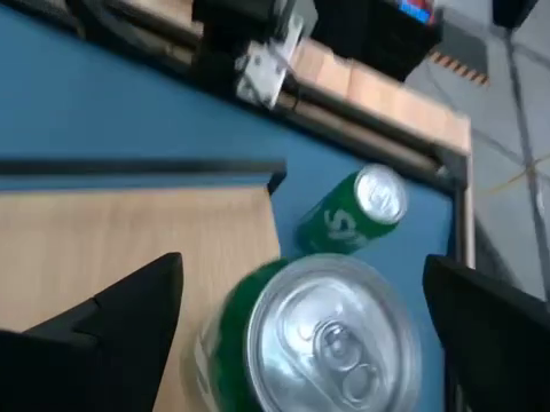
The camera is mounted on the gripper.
The distance between the lens and the green can at (316, 337) is 0.11 m.
For the jaws to point directly at the green can at (316, 337), the camera frame direction is down.
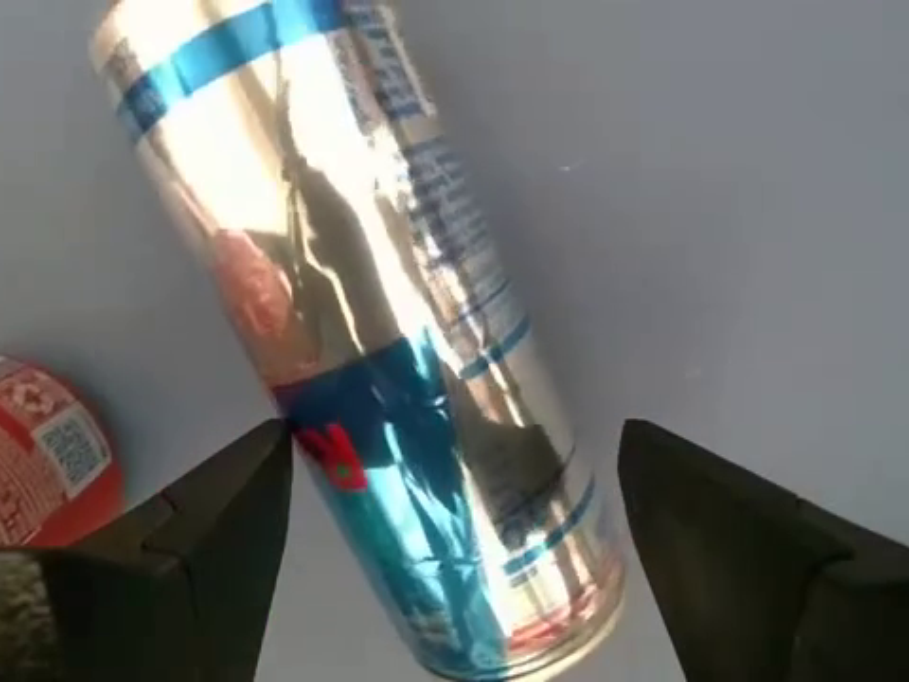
The distance between the lens and the silver-and-blue can at (358, 324) is 0.09 m.
For the jaws to point directly at the silver-and-blue can at (358, 324), the camera frame direction is up.
